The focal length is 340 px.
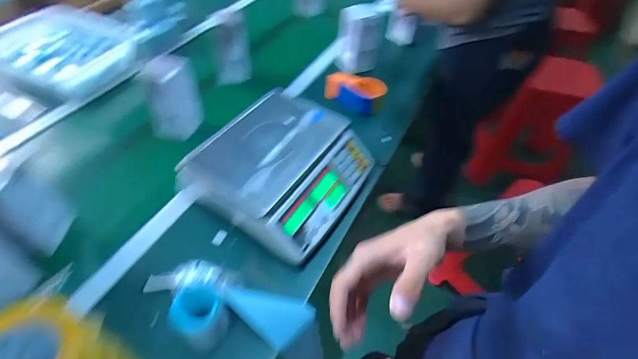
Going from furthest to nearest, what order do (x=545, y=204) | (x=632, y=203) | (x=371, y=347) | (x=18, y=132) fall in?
(x=371, y=347) → (x=18, y=132) → (x=545, y=204) → (x=632, y=203)

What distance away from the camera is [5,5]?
1.16m

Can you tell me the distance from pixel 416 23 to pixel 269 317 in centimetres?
92.3

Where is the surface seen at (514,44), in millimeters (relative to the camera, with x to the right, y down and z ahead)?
(469, -325, 819)

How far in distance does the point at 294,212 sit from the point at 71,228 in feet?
1.37

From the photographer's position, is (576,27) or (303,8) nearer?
(303,8)

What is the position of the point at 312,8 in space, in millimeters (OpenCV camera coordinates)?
(-26, -668, 1328)

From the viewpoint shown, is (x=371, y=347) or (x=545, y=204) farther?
(x=371, y=347)

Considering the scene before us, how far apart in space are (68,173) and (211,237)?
0.903ft

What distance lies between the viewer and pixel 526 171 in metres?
1.54

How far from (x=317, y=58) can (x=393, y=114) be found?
0.29 m

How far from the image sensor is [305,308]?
22.02 inches

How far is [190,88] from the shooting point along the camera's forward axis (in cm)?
78.7

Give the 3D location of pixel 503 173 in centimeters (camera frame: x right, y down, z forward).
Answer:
(83.4, -2.8, 153.9)

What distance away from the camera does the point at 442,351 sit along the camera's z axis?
48.5 centimetres

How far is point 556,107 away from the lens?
52.61 inches

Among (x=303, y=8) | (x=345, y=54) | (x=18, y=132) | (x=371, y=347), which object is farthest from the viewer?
(x=303, y=8)

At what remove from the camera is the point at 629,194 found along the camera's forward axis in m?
0.23

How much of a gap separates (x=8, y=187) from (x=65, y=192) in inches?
4.36

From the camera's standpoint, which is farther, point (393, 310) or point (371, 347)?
point (371, 347)

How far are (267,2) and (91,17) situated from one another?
60.3 cm

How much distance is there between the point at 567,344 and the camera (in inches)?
9.69

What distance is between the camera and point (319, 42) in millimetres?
984
